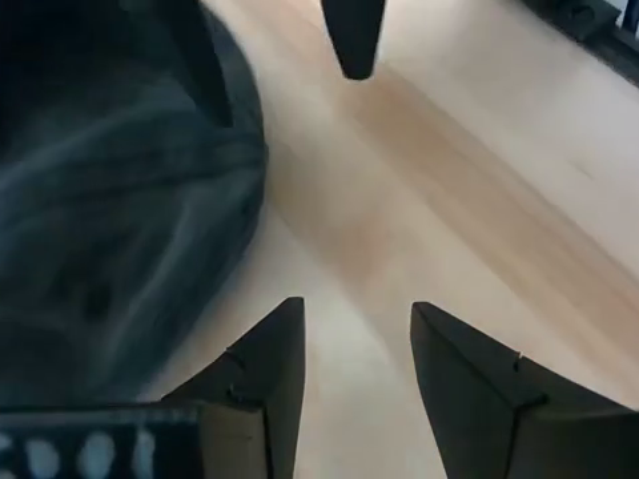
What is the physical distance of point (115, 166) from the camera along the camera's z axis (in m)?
0.148

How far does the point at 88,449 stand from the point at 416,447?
0.107 m

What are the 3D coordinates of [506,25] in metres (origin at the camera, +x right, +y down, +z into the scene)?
(0.081, -0.093, 0.186)

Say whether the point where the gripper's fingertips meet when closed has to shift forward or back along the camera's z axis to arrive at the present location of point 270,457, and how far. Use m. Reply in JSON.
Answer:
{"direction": "back", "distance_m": 0.043}

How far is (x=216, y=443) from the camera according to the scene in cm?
4.0

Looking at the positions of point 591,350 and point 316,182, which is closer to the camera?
point 591,350

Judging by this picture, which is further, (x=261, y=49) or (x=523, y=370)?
(x=261, y=49)

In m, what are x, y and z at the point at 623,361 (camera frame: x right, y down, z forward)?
(0.093, 0.037, 0.129)

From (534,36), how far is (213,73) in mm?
145

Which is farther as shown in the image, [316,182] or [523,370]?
[316,182]

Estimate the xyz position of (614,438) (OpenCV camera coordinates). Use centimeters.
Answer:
(3.0, 2.0, 4.3)

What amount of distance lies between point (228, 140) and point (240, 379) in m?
0.107

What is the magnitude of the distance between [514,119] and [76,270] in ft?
0.542

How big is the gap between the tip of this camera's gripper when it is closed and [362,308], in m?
0.031

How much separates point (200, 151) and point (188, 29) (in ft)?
0.169

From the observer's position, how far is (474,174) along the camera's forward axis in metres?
0.157

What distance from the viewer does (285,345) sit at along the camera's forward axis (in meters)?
0.078

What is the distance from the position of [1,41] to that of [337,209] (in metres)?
0.140

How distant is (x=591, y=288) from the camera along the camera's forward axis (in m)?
0.138

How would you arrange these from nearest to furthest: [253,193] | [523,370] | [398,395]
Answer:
1. [523,370]
2. [398,395]
3. [253,193]

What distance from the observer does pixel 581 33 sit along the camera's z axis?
178 mm

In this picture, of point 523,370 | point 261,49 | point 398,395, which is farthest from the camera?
point 261,49

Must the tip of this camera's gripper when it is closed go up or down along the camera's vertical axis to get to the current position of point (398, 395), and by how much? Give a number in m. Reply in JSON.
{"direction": "down", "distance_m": 0.027}

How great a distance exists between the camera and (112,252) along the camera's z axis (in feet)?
0.450

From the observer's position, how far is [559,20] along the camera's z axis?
0.182 metres

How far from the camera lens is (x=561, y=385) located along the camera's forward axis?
0.064 m

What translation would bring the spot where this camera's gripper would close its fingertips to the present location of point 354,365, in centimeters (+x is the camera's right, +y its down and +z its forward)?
(0.0, 1.9, 2.4)
